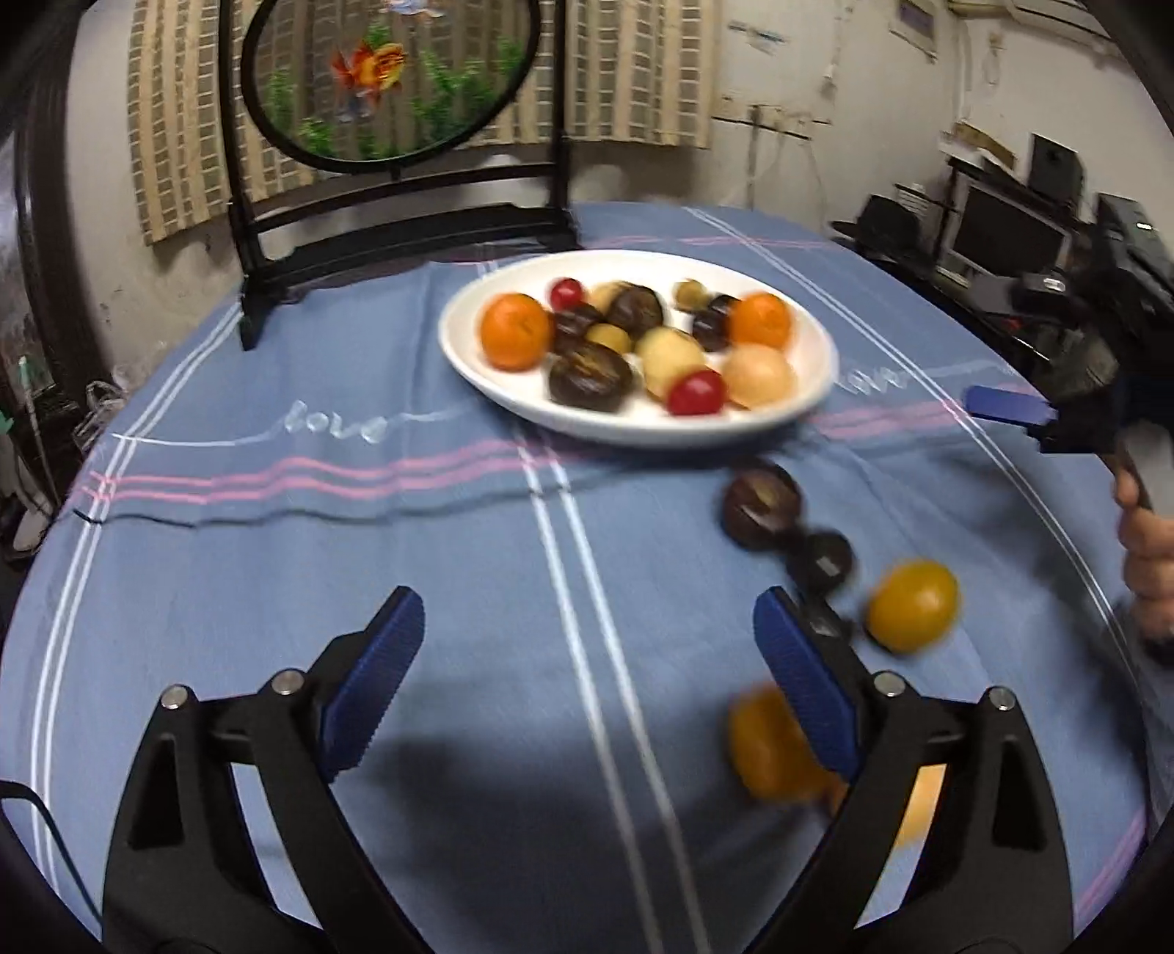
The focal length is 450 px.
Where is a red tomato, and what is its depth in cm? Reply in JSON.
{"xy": [698, 392], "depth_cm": 20.5}
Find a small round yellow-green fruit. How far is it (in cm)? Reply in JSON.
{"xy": [915, 604], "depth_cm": 13.0}
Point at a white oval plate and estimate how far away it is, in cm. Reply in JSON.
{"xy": [642, 422], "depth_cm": 18.8}
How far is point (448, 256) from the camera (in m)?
0.455
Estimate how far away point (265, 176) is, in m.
0.683
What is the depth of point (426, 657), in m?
0.146
